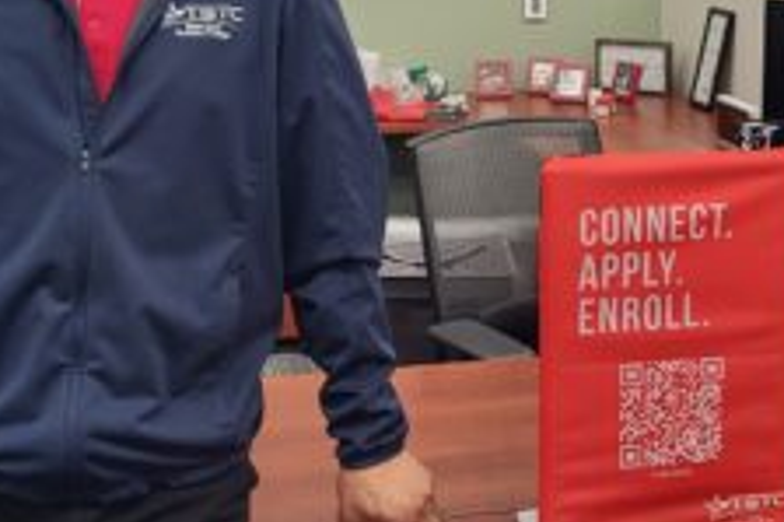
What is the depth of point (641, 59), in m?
4.824
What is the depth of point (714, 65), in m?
4.434
